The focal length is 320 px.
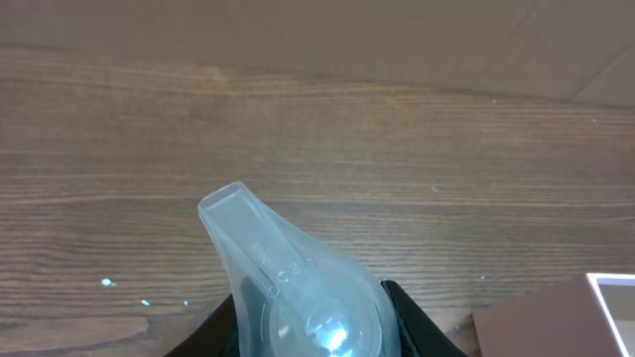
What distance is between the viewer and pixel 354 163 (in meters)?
0.31

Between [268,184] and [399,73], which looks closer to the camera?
[268,184]

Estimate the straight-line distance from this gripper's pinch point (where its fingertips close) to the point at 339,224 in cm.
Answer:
17.8

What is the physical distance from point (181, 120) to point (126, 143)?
51mm

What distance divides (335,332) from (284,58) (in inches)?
12.85

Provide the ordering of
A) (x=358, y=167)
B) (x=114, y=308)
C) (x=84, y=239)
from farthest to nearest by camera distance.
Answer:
(x=358, y=167) > (x=84, y=239) > (x=114, y=308)

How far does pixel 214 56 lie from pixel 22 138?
0.601 ft

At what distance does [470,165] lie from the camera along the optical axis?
0.33m

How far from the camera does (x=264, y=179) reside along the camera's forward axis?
0.932ft

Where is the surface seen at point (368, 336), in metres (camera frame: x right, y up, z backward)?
(0.010, -0.033, -0.067)

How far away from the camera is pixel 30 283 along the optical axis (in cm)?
21.1

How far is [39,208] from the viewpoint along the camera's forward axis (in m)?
0.24

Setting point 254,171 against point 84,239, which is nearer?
point 84,239

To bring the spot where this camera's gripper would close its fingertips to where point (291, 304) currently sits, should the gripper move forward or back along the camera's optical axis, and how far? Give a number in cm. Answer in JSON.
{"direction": "back", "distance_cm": 2.8}

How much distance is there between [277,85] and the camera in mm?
352

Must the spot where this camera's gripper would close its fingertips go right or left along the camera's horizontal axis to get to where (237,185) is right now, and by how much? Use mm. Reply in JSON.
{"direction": "left", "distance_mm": 64}

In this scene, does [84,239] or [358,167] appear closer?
[84,239]

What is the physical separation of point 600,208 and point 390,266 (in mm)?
249

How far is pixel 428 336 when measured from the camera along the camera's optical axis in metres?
0.06

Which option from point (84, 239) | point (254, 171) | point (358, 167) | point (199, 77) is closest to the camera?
point (84, 239)

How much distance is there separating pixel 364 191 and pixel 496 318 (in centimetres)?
13.9

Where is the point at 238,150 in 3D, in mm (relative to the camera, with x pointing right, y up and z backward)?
(-73, 27, -297)

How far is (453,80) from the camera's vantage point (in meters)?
0.39

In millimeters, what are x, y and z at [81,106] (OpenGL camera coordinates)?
(-219, 68, -295)

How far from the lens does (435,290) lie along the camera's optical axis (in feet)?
0.83

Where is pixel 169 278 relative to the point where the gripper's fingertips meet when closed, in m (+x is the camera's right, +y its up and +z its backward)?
(-0.105, -0.036, -0.131)

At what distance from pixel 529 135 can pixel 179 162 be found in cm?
38.3
